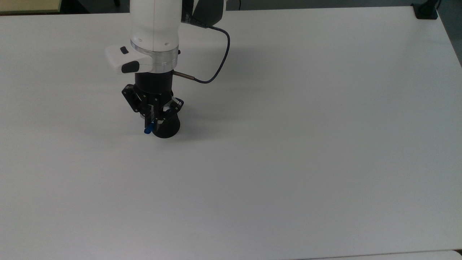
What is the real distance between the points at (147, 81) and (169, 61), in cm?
6.4
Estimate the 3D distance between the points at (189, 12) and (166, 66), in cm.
11.2
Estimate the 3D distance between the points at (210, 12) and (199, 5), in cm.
2.4
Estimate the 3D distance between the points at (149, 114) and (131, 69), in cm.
17.5
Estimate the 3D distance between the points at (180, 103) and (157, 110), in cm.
5.3
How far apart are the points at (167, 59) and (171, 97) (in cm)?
11.3
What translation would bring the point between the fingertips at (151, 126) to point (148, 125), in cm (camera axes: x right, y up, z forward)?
-0.6, 0.4, -0.8
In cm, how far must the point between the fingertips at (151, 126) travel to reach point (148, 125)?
1.1
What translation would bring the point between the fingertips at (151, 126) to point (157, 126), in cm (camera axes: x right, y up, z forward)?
1.6, 0.1, -1.5
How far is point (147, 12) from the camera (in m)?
0.524
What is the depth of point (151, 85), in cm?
63.1
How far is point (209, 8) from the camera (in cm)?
60.8
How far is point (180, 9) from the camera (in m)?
0.552
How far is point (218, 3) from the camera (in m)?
0.611
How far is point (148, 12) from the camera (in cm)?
52.3
